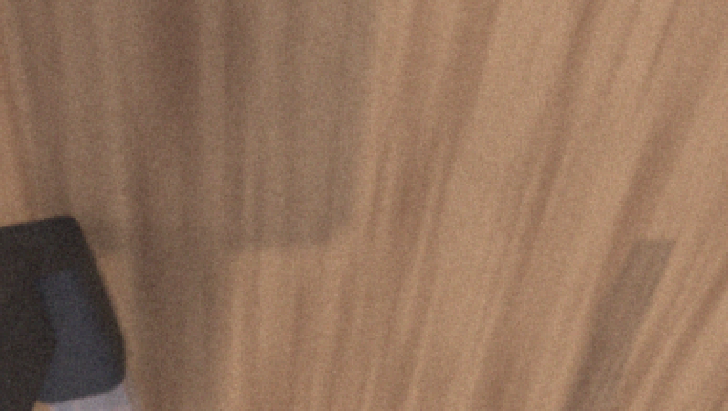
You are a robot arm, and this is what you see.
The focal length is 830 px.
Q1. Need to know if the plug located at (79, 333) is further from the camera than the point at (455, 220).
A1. No.

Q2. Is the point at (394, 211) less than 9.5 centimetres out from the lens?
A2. No.

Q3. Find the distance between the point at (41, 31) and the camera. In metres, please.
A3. Maybe 0.098 metres.

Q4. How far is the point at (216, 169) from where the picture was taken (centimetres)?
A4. It's roughly 11.6 centimetres from the lens.

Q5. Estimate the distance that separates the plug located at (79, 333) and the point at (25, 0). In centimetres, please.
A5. roughly 4.4 centimetres

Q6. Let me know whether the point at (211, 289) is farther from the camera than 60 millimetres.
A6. Yes.

